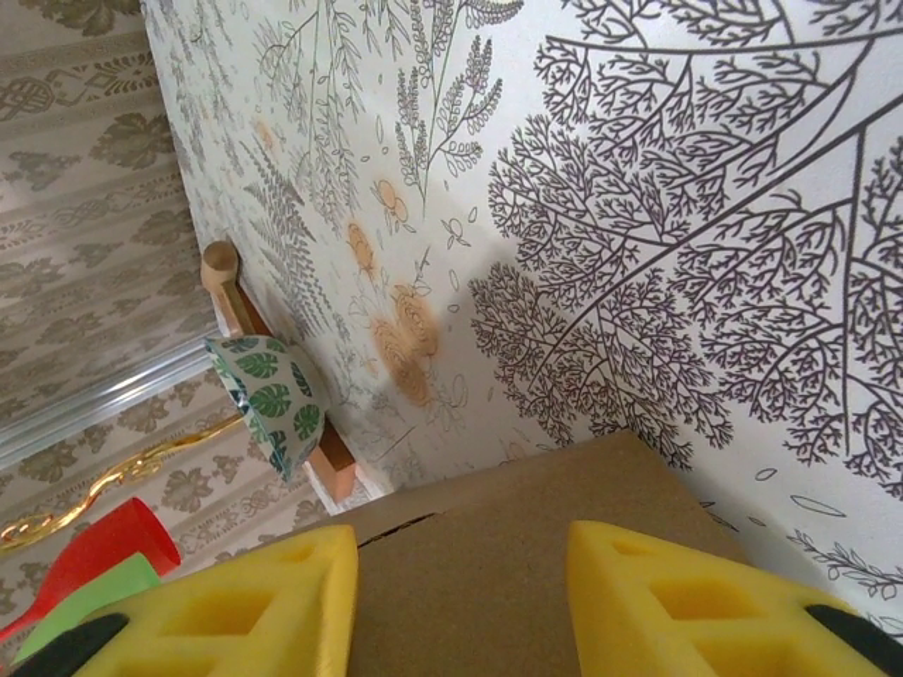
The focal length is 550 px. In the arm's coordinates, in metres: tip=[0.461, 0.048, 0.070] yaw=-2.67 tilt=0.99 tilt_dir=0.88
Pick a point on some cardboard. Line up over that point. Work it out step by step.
Cardboard: at (462, 595)
Where the gripper would land: (675, 393)
Offset right in the picture: about 0.001 m
Offset up in the picture: about -0.015 m
Picture right, in the arm's axes = (cos(yaw), sin(yaw)) = (cos(-2.67), sin(-2.67)) = (-0.891, -0.454)
Picture up, in the arm's axes = (-sin(yaw), cos(yaw)) = (0.454, -0.891)
Move = offset right * picture right + offset up * picture up = 0.001 * (-0.891, -0.454) + (-0.015) * (0.454, -0.891) = (-0.008, 0.013) m
Goal = tip + move = (0.461, 0.048) + (-0.008, 0.013) = (0.453, 0.061) m
Distance to move = sqrt((-0.008)^2 + 0.013^2) = 0.015 m
Lined up to begin with (within 0.02 m)? 0.015 < 0.02, so yes
